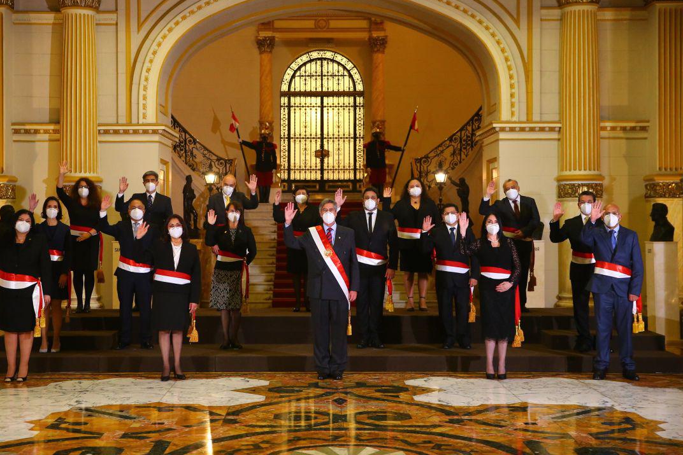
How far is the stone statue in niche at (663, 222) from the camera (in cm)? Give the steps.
Endpoints: (662, 203), (661, 242)
Physical size ≈ 40.2 cm
Size in the image = √((662 − 661)² + (242 − 203)²) = 39 px
Focal length ≈ 860 px
Distance from the camera = focal length × physical size ÷ size in the image = 860 × 40.2 ÷ 39 = 886.5 cm
